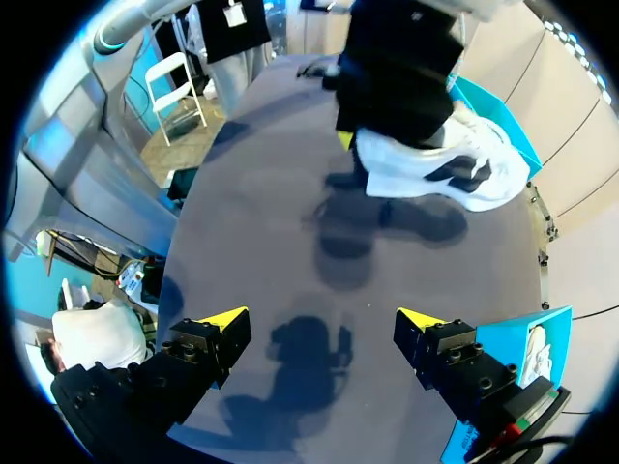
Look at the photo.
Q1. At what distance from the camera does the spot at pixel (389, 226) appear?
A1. 36.7 cm

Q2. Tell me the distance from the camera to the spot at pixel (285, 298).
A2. 31.8 cm

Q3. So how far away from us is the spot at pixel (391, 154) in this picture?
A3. 19.0 cm

